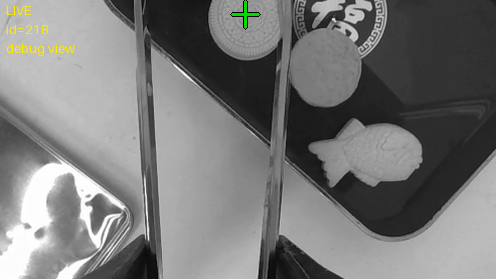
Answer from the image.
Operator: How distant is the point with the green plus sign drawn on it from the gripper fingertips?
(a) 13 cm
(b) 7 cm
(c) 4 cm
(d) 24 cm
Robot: a
